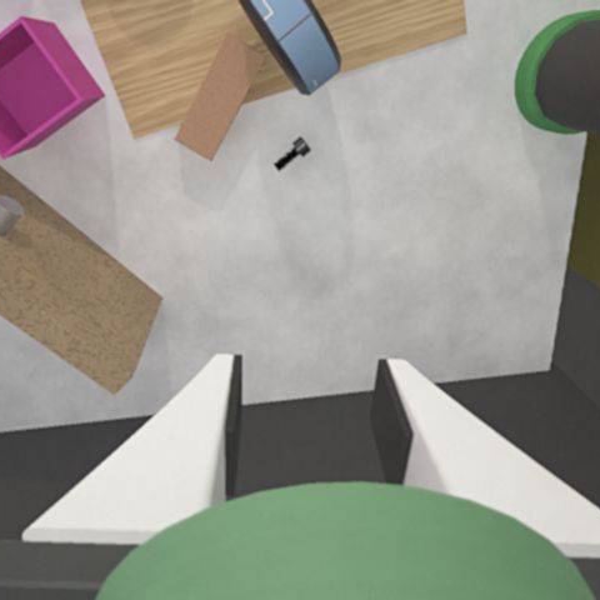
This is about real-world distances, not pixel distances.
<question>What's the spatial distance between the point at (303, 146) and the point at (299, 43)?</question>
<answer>About 10.3 centimeters</answer>
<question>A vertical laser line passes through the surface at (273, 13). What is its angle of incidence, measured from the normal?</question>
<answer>About 21°</answer>
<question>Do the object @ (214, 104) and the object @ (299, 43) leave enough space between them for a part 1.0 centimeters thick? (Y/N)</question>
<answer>N</answer>
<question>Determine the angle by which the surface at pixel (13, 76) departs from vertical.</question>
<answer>About 90°</answer>
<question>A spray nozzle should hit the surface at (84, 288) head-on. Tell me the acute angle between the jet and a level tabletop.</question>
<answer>About 0°</answer>
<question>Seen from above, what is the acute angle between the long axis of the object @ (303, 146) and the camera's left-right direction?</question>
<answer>About 37°</answer>
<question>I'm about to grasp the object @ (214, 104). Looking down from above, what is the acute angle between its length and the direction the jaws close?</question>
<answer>About 61°</answer>
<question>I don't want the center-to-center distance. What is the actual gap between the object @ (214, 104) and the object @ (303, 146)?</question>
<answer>About 4.7 centimeters</answer>
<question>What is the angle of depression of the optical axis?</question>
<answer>About 64°</answer>
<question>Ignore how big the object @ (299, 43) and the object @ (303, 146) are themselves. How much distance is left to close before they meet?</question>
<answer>About 4.1 centimeters</answer>
